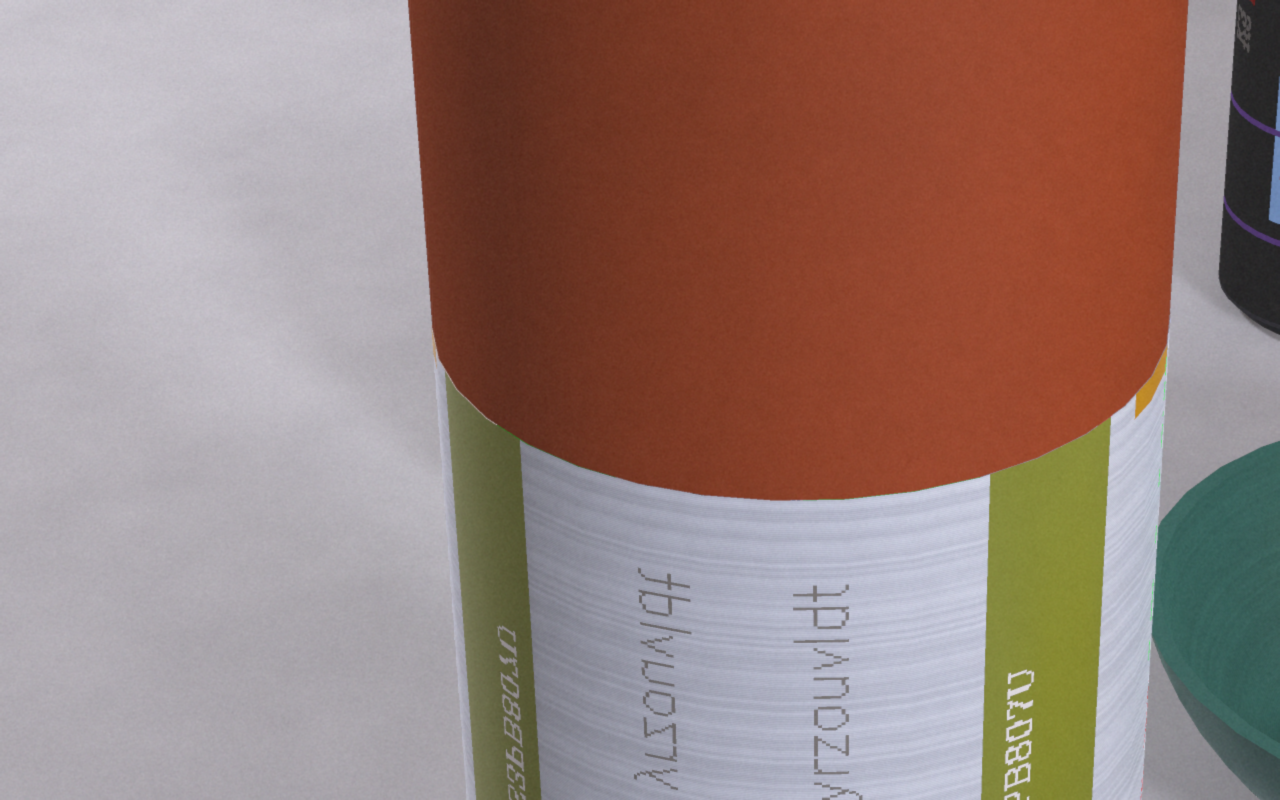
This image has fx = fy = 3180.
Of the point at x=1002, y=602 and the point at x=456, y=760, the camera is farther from the point at x=456, y=760.
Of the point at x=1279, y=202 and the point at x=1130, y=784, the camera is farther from the point at x=1279, y=202.
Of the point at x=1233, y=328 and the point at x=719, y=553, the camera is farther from the point at x=1233, y=328.
